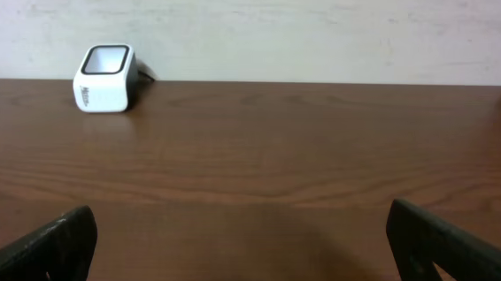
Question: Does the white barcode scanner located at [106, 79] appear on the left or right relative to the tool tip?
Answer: left

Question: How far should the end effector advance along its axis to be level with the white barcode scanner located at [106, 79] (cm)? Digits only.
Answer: 38.4

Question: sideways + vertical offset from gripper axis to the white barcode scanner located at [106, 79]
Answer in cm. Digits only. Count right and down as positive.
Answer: [-21.3, 5.4]

